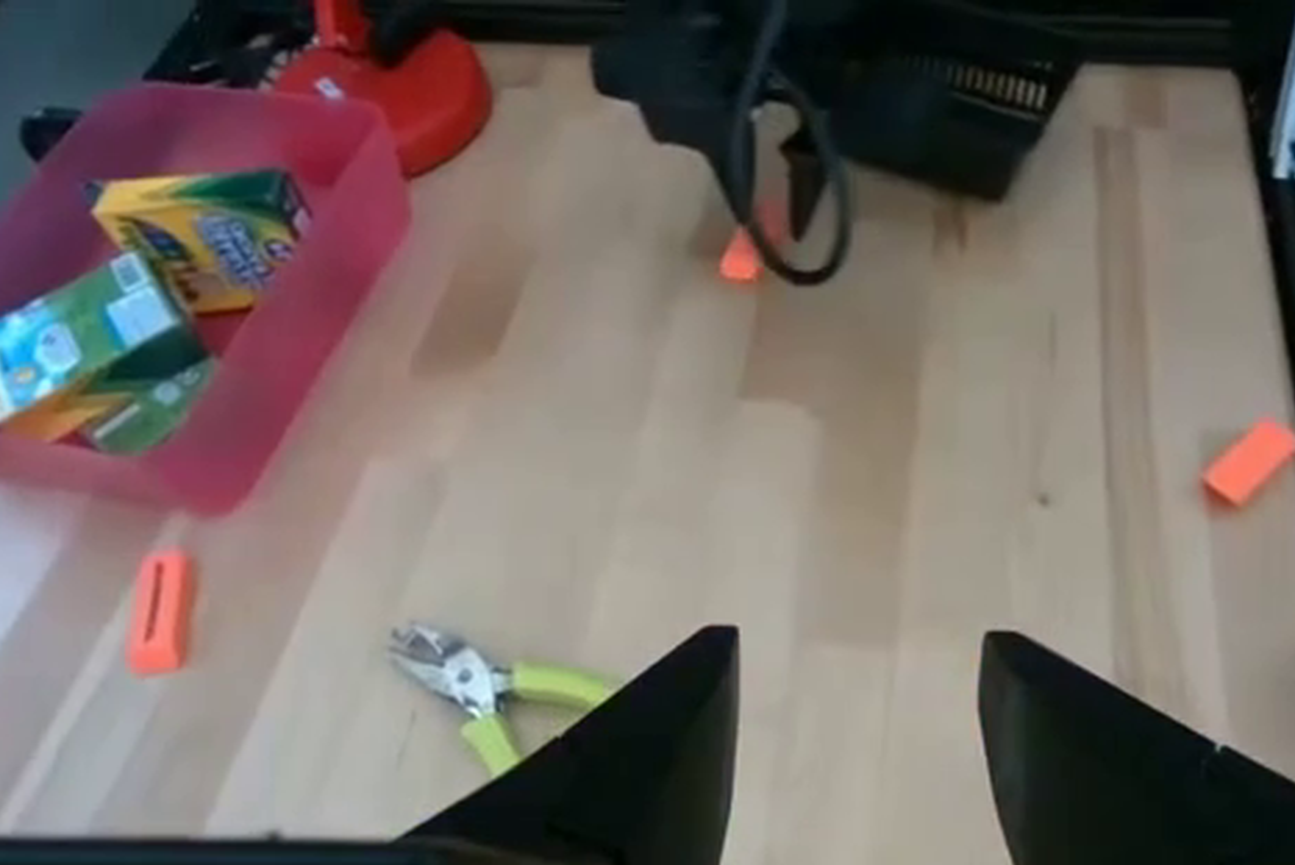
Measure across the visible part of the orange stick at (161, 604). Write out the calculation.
Physical span: about 6.0 cm
Opposite edges: (154, 673), (167, 551)
Span in the image = sqrt((167 - 154)^2 + (673 - 551)^2) = 123 px
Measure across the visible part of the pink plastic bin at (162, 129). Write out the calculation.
Physical span: about 20.2 cm
Opposite edges: (13, 199), (315, 380)
Span in the image = sqrt((315 - 13)^2 + (380 - 199)^2) = 352 px
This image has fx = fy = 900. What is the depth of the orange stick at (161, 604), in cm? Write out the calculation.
Depth = focal length * physical span / span in the image = 900 * 6.0 / 123 = 43.9 cm
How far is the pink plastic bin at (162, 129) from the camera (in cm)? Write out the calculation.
Depth = focal length * physical span / span in the image = 900 * 20.2 / 352 = 51.6 cm
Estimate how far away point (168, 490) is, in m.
0.432
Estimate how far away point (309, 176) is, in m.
0.564
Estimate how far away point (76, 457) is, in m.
0.415
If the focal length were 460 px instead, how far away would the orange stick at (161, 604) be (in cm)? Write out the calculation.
Depth = focal length * physical span / span in the image = 460 * 6.0 / 123 = 22.4 cm
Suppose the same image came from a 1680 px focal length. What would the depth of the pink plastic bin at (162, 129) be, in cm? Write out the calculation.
Depth = focal length * physical span / span in the image = 1680 * 20.2 / 352 = 96.4 cm
